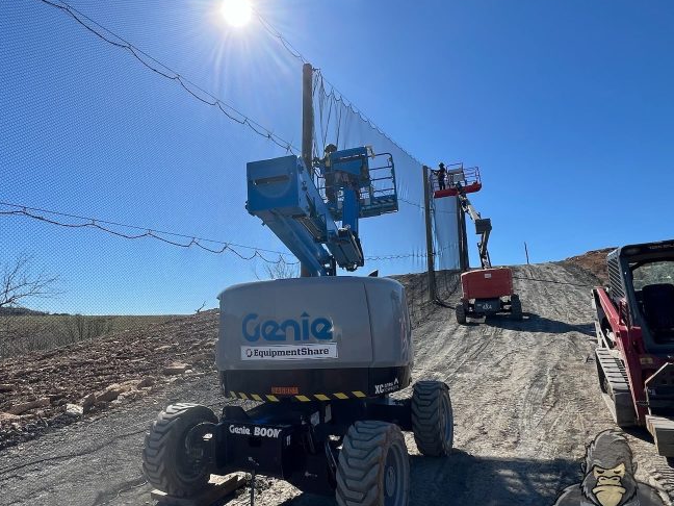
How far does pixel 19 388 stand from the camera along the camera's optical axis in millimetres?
9187

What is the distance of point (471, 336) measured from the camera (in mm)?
16736

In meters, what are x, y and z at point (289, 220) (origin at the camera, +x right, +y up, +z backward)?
(-0.61, 0.40, -5.71)

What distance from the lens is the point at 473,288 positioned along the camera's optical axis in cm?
1944

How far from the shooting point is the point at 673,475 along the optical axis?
550 cm

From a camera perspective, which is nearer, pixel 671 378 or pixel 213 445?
pixel 213 445

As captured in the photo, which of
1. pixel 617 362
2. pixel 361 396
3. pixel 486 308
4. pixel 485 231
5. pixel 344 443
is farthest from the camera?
pixel 485 231

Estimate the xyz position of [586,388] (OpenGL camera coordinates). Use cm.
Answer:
(482, -267, -966)

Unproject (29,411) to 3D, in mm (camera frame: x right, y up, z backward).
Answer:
(-5475, -2822, -7751)

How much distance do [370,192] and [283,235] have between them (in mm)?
3037

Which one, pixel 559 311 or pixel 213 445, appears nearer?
pixel 213 445

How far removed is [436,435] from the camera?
580 cm

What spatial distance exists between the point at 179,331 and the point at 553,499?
1372 centimetres

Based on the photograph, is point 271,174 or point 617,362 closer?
point 271,174

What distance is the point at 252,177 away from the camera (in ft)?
17.9

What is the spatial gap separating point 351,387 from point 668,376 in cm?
448

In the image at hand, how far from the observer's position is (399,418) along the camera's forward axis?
5878 mm

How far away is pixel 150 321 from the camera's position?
21350mm

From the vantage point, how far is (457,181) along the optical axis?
29.1 meters

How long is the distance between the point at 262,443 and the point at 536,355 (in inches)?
425

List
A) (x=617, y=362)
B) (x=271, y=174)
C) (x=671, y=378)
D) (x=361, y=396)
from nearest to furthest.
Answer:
(x=361, y=396) → (x=271, y=174) → (x=671, y=378) → (x=617, y=362)

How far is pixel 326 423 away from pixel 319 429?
222 mm

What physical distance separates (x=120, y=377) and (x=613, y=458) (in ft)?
31.0
